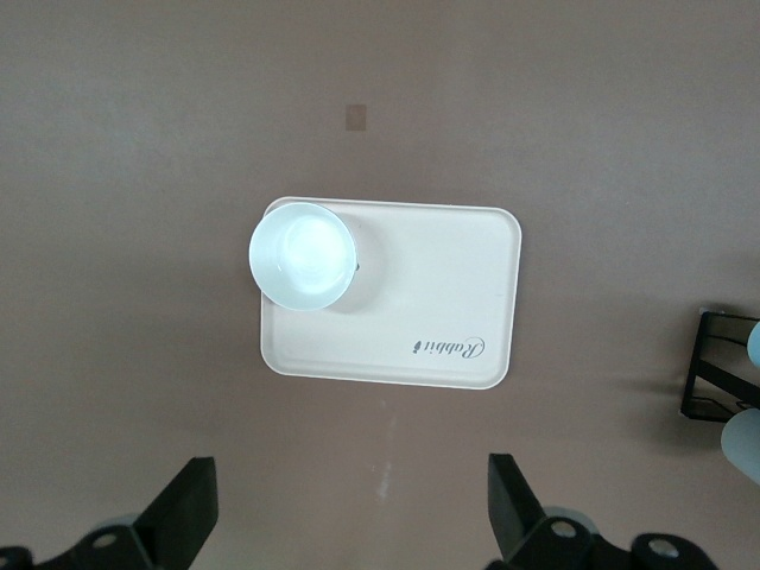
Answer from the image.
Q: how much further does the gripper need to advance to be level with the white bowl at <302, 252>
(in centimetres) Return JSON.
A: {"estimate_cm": 38.6}
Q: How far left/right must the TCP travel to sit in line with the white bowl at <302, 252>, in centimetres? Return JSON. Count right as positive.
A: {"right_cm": -8.6}
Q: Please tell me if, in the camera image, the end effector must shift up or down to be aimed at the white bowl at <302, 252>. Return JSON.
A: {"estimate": "up"}
